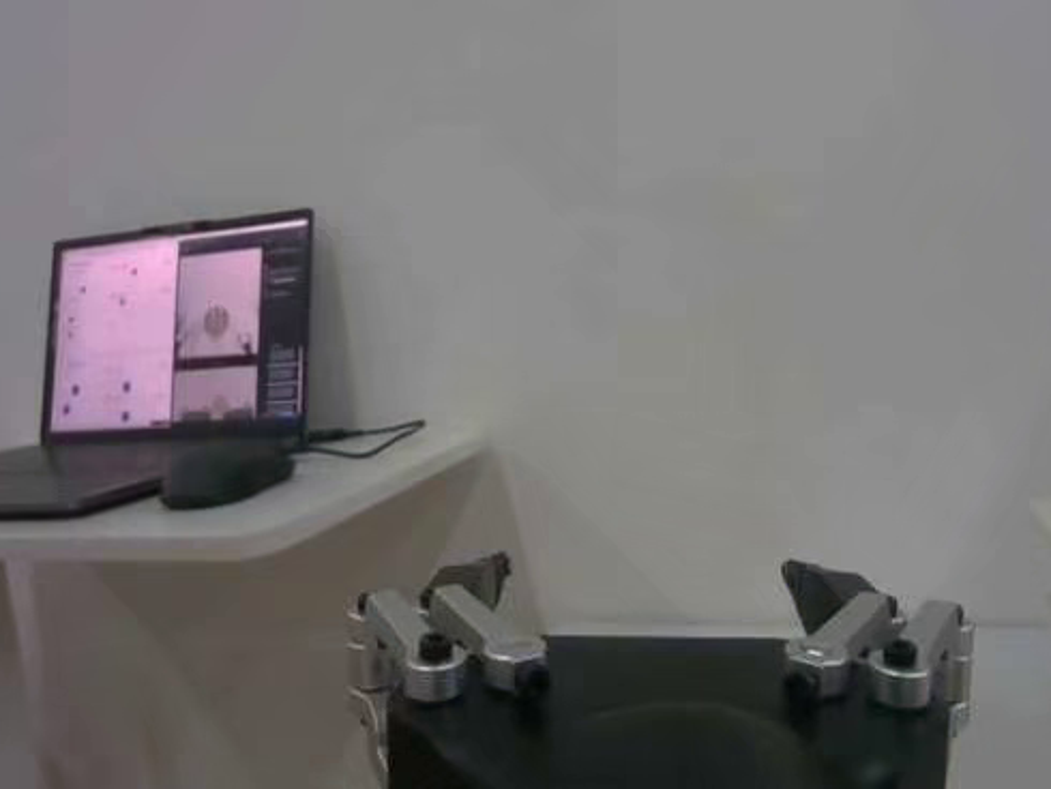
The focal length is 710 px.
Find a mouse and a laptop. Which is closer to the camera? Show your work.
Mouse: at (219, 474), depth ≈ 51.1 cm
Laptop: at (176, 329), depth ≈ 79.1 cm
Compare the depths: 51.1 < 79.1
Answer: mouse
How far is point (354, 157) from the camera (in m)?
0.767
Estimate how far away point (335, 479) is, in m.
0.575
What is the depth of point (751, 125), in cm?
66.2
